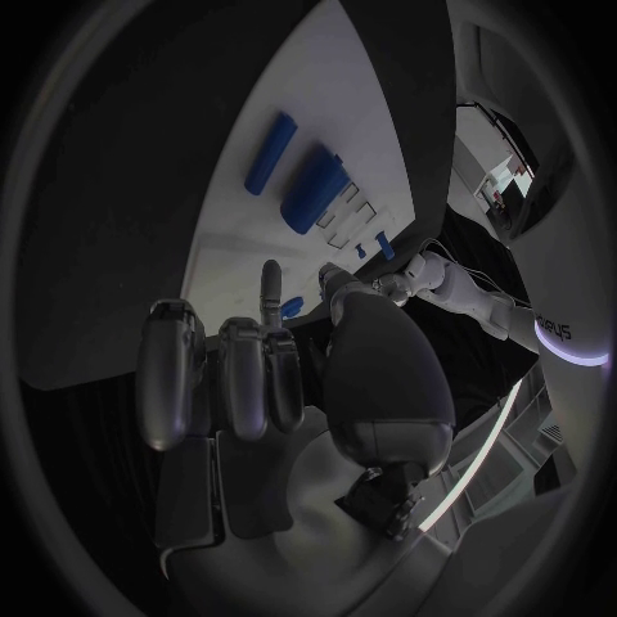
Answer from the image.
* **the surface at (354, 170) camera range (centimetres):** 16
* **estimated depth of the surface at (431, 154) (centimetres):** 17
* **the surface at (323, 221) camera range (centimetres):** 18
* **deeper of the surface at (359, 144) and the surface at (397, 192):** surface at (397, 192)
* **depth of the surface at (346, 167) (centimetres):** 15
